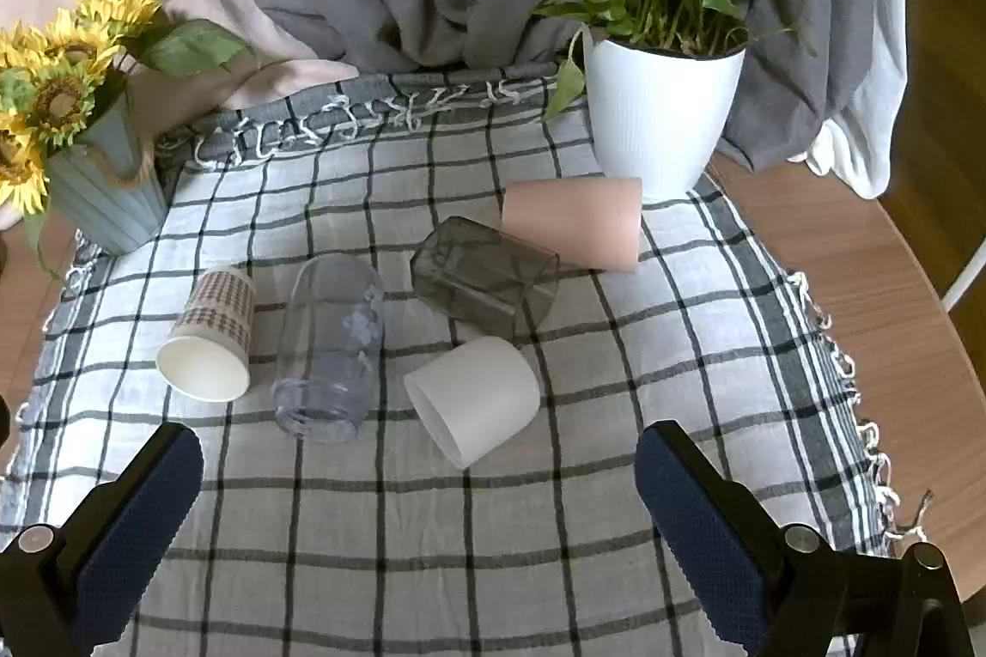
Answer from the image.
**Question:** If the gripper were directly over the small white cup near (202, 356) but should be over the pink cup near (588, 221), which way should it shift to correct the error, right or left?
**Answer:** right

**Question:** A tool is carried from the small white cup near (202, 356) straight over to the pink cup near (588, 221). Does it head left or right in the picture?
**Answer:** right

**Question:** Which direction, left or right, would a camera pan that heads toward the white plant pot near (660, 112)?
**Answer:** right

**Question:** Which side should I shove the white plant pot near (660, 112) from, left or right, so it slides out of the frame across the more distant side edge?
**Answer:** right

